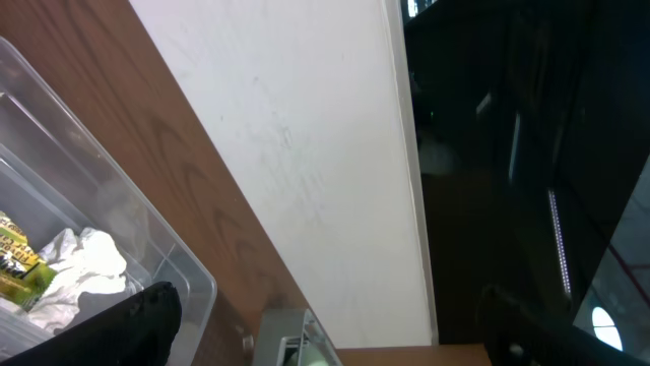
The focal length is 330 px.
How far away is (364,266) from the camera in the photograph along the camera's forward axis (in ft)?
2.930

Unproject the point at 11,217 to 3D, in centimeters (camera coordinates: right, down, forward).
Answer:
(-28.1, 2.9, 29.1)

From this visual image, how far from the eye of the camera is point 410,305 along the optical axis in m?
1.015

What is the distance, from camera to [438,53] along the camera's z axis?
1.717 ft

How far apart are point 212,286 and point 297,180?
339mm

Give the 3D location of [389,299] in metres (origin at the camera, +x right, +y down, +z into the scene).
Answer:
(0.188, 0.347, 0.994)

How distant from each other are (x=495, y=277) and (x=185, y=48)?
0.923 meters

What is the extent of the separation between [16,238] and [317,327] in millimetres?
632

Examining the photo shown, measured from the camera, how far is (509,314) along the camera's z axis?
7.8 cm

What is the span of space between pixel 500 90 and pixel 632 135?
0.940ft

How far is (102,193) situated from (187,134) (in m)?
0.268

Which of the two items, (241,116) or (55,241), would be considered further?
(241,116)

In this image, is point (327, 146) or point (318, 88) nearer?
point (318, 88)

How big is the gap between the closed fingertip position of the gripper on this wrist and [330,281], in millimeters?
885

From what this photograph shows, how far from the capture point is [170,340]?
9.3 cm

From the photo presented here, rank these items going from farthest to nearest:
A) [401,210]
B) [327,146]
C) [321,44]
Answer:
[401,210] → [327,146] → [321,44]

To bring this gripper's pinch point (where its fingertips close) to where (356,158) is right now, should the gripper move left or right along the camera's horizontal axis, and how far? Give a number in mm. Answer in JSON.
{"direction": "right", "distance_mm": 60}

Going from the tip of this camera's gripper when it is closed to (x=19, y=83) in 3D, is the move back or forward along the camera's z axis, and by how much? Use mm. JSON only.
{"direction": "forward", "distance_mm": 149}

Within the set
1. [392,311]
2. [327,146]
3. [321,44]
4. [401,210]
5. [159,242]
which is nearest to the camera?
[159,242]

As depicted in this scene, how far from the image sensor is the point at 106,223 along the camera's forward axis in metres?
0.359

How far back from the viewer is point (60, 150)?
0.293 m

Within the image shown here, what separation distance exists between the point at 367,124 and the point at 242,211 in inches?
12.96

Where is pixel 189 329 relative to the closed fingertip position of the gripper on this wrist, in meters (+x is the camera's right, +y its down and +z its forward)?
(-0.155, 0.131, 0.275)

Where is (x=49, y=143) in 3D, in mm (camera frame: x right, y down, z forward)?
(-246, -36, 289)

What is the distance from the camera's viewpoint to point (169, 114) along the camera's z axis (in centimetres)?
53.8

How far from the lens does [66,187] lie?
330mm

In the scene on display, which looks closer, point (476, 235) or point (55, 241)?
point (55, 241)
